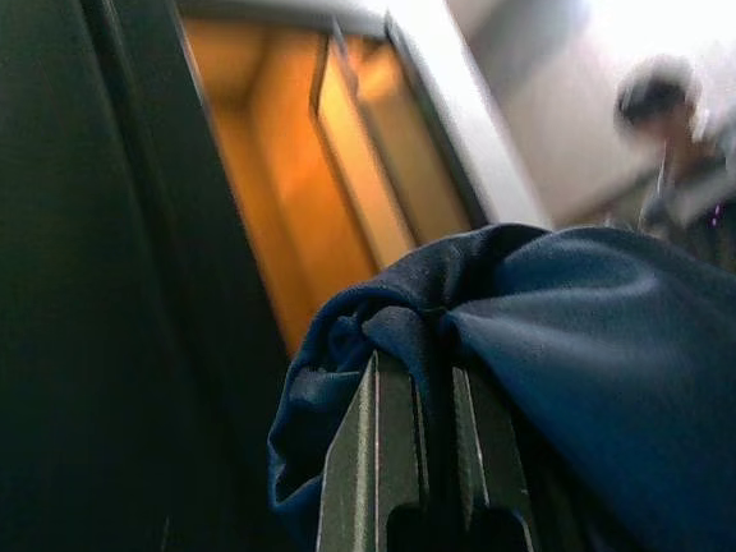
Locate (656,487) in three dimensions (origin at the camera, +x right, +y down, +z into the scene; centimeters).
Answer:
(3.4, 2.5, 6.1)

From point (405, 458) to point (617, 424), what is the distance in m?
0.027

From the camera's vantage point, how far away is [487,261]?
0.366 ft

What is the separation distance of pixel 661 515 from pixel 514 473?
1.7 cm

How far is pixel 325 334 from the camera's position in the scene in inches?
4.27

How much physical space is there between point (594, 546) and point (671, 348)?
0.091ft

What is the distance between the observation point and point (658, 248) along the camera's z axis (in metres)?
0.090

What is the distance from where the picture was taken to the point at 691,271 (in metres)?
0.085

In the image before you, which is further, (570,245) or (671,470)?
(570,245)

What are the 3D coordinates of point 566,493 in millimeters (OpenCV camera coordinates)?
(26, 29, 68)

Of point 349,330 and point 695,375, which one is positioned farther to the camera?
point 349,330

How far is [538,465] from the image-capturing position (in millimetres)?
71

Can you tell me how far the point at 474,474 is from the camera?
66 mm

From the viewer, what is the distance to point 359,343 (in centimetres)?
9.7

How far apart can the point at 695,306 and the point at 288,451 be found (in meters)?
0.085

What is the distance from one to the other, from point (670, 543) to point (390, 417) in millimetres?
37

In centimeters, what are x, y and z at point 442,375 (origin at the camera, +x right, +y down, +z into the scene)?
(1.2, 1.5, 8.1)

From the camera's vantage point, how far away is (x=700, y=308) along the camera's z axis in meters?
0.074

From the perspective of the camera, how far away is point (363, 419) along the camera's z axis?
0.075 metres

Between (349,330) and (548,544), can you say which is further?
(349,330)

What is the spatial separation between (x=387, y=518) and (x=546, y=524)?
0.067ft
